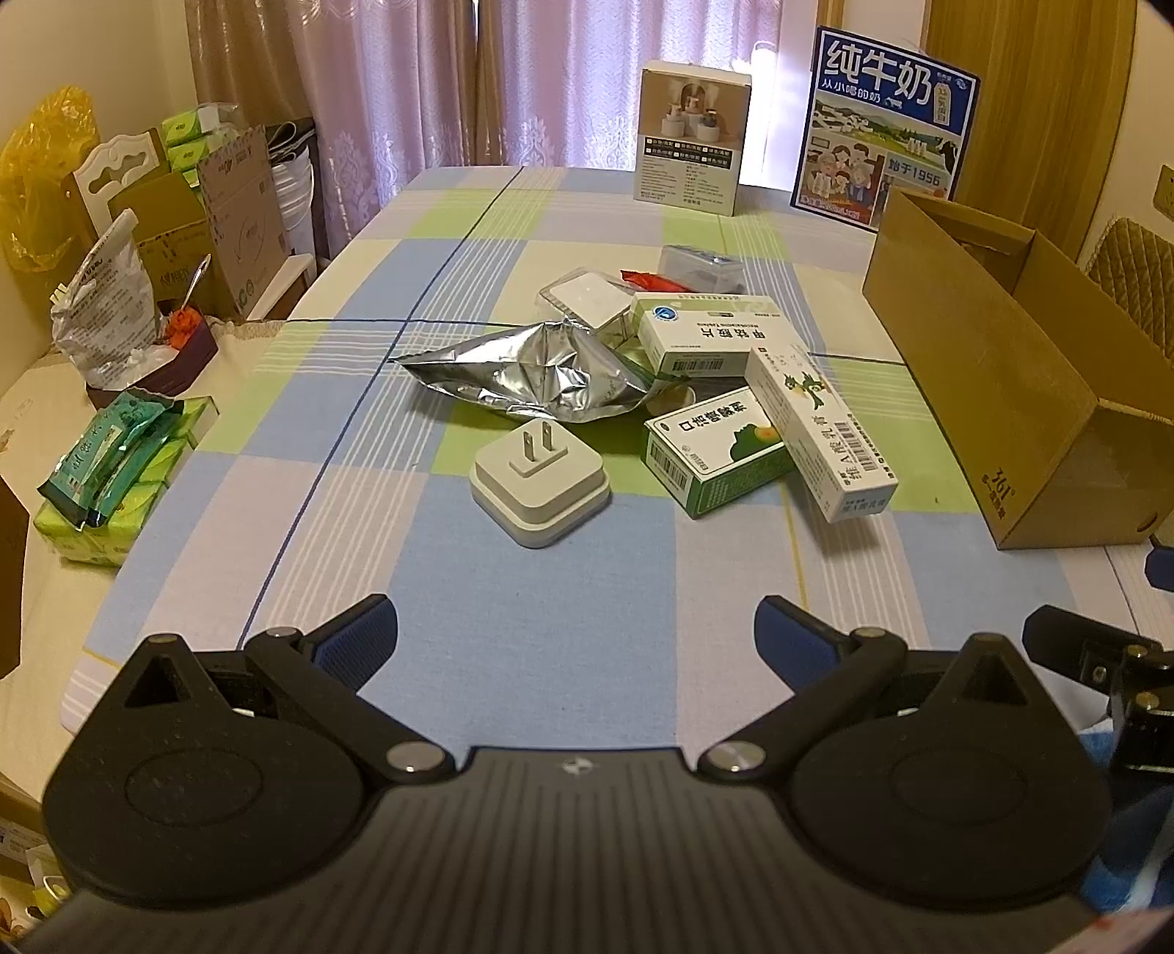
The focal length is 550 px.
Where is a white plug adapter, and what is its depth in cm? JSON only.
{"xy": [539, 487], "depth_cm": 27.9}
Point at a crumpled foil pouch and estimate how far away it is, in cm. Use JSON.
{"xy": [529, 370], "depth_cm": 32.6}
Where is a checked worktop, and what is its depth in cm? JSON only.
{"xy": [557, 587], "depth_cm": 27.1}
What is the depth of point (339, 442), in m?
0.34
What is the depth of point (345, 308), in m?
0.45
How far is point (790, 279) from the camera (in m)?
0.51
